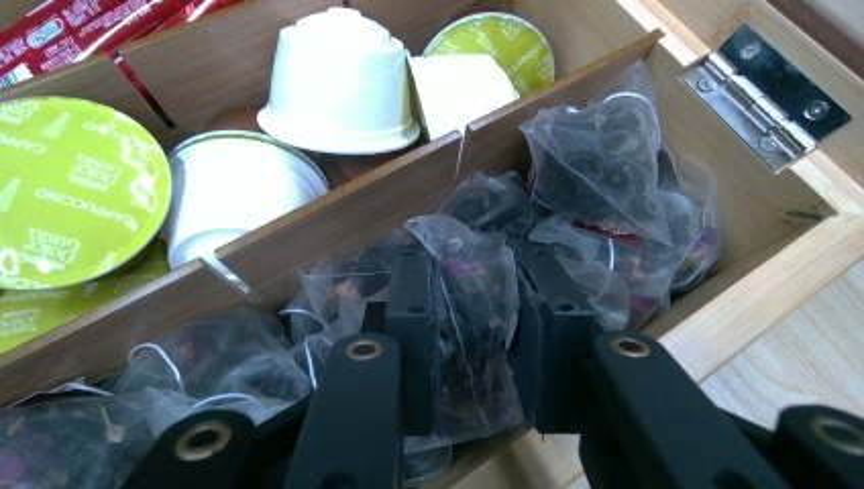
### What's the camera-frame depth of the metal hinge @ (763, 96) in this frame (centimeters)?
12.4

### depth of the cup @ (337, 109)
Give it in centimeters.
12.7

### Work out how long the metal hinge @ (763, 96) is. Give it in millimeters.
36

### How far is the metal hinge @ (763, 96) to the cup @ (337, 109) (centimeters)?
12.1

